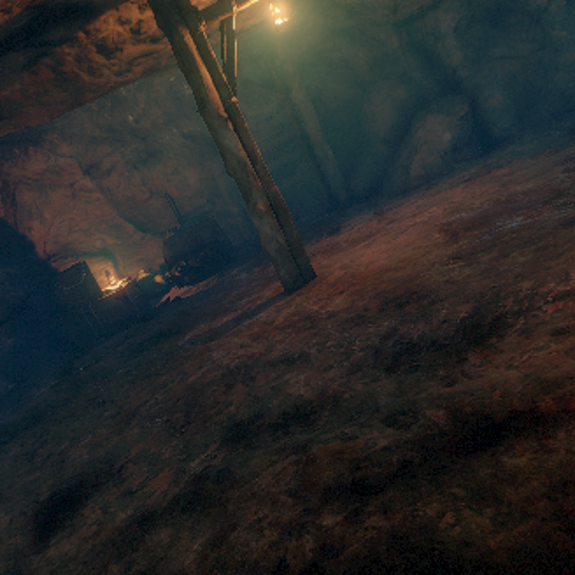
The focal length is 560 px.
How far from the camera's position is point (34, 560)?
4454 millimetres

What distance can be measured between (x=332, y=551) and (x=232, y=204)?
14.0m

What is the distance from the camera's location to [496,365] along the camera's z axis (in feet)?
14.0

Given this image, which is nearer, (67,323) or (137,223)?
(67,323)

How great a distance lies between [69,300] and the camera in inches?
506

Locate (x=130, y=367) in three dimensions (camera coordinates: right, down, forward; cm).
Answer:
(-263, 136, 903)

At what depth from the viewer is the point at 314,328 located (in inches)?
269

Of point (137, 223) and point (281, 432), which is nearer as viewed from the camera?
point (281, 432)

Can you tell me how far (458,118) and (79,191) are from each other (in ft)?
33.7

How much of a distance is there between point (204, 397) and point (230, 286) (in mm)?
5377

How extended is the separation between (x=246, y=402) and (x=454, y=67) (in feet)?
35.2

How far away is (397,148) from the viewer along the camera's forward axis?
46.0 feet

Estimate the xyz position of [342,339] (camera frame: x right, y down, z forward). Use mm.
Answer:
(564, 583, 6019)

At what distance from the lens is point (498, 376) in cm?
410

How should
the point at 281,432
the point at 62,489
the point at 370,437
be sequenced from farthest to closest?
the point at 62,489, the point at 281,432, the point at 370,437

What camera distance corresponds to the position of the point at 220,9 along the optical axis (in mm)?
8343

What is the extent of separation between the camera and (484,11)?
13.6m

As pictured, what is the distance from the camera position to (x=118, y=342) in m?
11.0

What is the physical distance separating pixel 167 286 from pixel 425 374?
1157cm

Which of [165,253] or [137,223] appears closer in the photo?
[165,253]

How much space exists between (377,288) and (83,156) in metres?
11.6

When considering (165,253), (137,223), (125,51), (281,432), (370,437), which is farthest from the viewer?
(137,223)

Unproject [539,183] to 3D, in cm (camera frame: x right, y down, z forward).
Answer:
(342, -137, 826)
